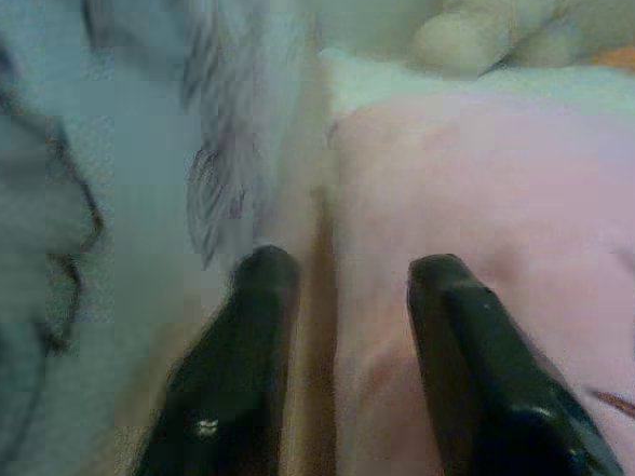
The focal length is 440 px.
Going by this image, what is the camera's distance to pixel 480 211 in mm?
167

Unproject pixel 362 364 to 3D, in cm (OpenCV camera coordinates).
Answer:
(1.4, 4.0, 13.8)

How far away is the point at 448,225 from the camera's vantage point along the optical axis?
0.17m

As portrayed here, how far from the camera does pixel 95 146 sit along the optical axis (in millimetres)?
82

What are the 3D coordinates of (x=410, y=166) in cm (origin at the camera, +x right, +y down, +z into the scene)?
(4.8, -3.6, 22.3)

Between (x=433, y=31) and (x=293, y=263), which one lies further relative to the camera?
(x=433, y=31)

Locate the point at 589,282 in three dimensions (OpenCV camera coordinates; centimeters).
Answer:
(7.7, 1.3, 12.2)

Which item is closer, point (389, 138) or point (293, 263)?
point (293, 263)

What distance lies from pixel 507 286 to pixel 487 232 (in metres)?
0.03

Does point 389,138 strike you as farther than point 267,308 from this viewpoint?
Yes

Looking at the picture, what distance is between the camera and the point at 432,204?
182 millimetres

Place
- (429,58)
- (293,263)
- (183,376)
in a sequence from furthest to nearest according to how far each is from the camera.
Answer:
(429,58) → (293,263) → (183,376)

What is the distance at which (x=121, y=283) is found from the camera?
3.53 inches

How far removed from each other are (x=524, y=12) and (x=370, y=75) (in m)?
0.35

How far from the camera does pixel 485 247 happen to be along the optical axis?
0.482 feet

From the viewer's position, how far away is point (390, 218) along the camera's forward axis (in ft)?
0.62

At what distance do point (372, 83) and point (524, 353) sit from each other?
2.645ft

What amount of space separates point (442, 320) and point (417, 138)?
0.639 feet

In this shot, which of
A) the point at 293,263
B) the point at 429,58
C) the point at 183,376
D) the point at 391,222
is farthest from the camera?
the point at 429,58

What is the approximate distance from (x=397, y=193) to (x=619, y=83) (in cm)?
96.4

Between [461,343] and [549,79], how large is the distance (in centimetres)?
101.6

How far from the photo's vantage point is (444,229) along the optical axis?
0.16 meters

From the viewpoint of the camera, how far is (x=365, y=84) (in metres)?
0.81
